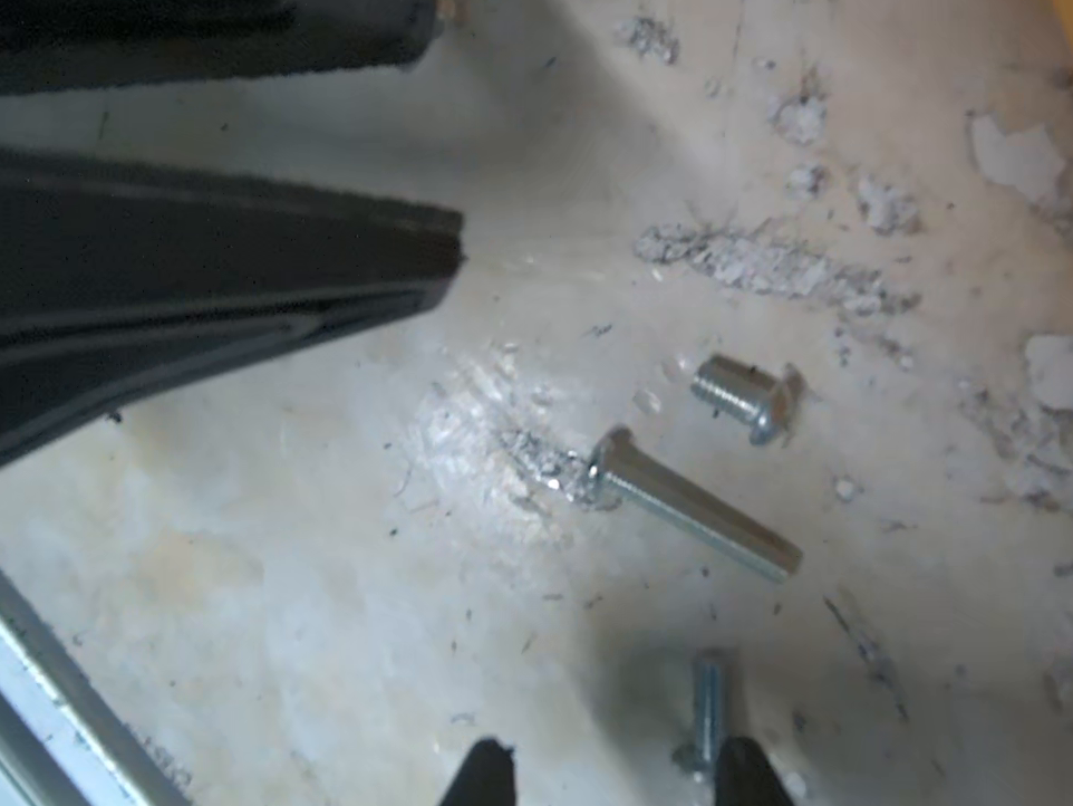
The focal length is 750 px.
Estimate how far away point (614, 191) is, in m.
0.109
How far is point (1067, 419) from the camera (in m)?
0.102
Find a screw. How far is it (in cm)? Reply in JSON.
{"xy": [622, 469], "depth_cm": 10.9}
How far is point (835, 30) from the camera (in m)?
0.102
